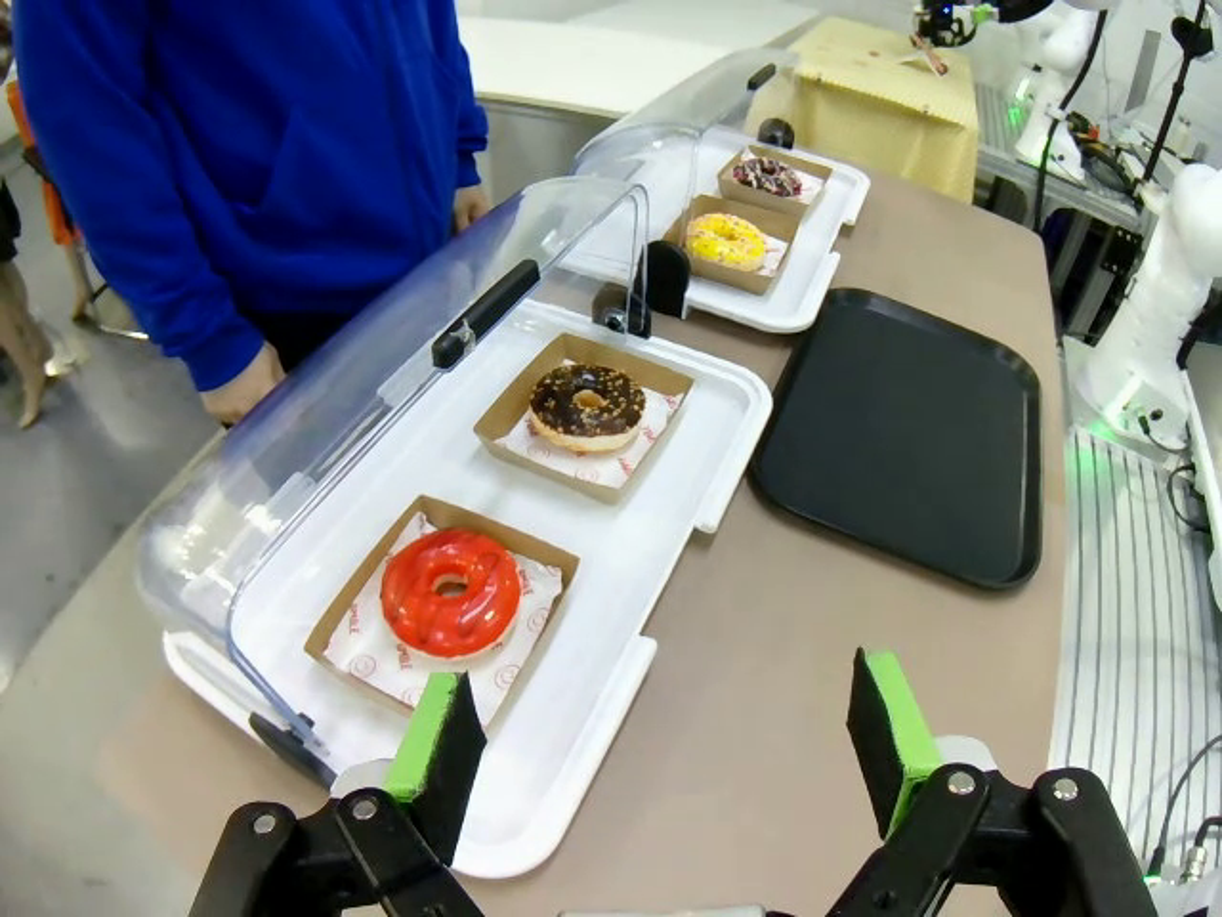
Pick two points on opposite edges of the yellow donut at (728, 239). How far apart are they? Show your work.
Actual size ≈ 9.0 cm
Edges: (687, 227), (764, 252)
Size in the image = sqrt((764 - 687)^2 + (252 - 227)^2) = 81 px
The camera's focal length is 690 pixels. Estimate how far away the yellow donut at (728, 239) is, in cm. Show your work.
Distance from the camera = focal length * actual size / size in the image = 690 * 9.0 / 81 = 76.7 cm
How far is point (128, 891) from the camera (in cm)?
31.0
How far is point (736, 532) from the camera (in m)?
0.521
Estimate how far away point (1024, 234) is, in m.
0.901
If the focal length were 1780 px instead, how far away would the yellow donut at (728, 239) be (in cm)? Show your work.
Distance from the camera = focal length * actual size / size in the image = 1780 * 9.0 / 81 = 197.8 cm
